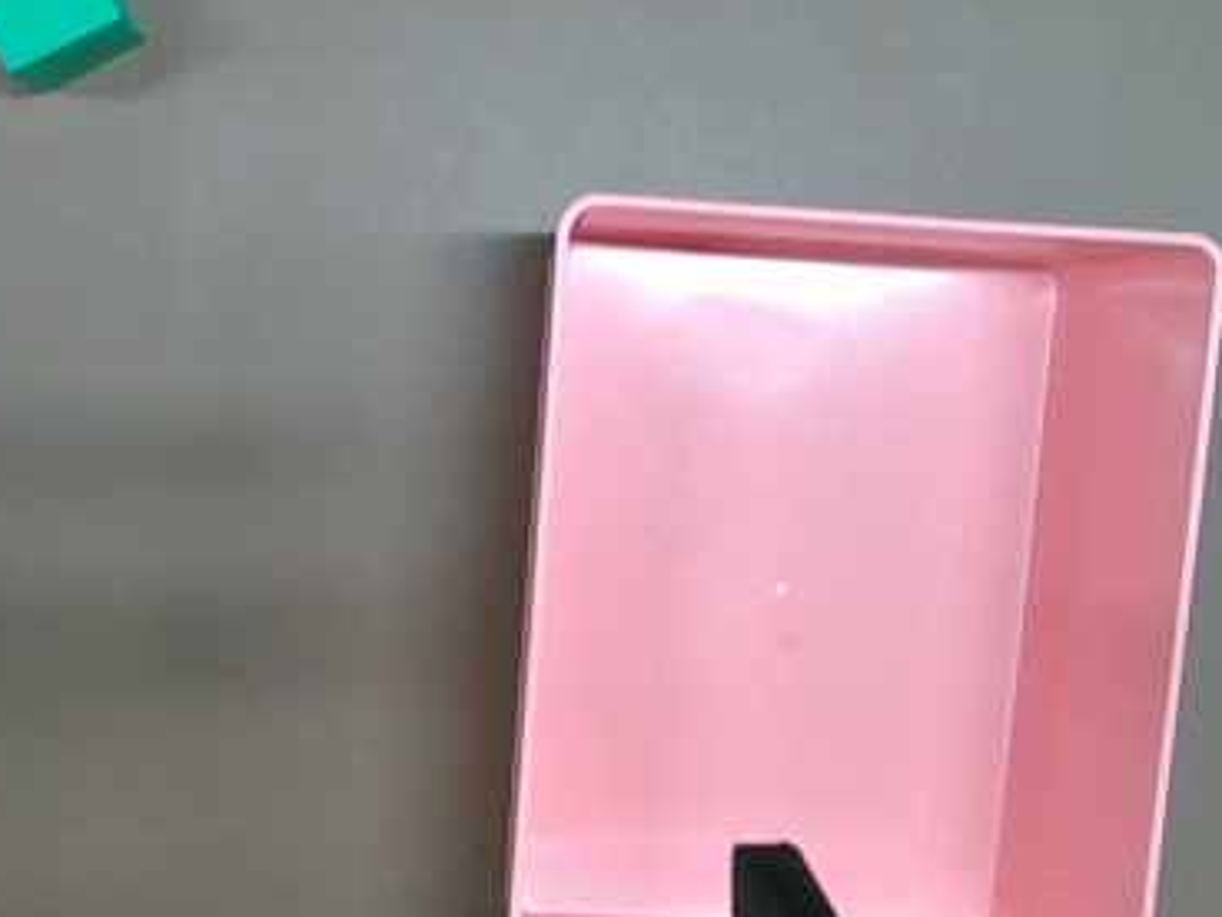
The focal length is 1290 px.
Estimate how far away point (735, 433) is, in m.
0.55
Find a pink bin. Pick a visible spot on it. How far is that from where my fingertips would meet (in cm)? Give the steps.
Where the fingertips would meet: at (354, 865), depth ≈ 16.4 cm
Pink bin: at (871, 473), depth ≈ 55.4 cm
Forward = object depth − fingertip depth = 55.4 − 16.4 = 39.0 cm
Right of the fingertips ≈ 19.7 cm
Down from the fingertips ≈ -2.7 cm
Distance = √(forward² + right² + down²) = √(39.0² + 19.7² + (-2.7)²) = 43.8 cm
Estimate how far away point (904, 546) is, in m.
0.56
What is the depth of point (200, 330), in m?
0.54
